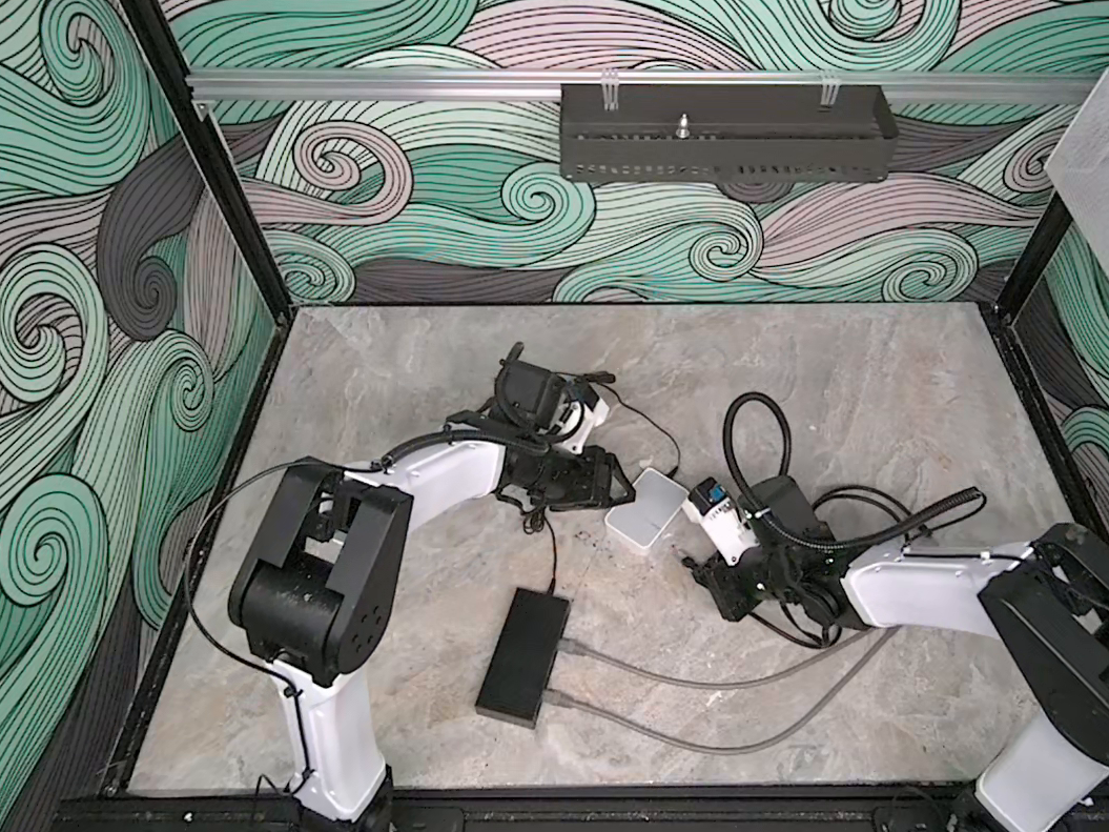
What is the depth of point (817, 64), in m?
0.98
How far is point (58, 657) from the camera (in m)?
0.78
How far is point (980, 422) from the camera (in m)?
1.11
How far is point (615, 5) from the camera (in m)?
0.92
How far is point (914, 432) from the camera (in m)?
1.10
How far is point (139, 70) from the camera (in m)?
0.92
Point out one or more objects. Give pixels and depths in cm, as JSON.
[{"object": "grey ethernet cable", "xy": [574, 647], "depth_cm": 87.3}]
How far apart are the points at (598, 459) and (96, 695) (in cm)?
60.5
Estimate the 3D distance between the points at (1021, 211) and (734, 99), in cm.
52.1
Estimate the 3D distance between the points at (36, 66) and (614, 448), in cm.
77.3
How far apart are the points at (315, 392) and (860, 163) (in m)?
0.83
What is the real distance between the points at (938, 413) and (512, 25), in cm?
79.1
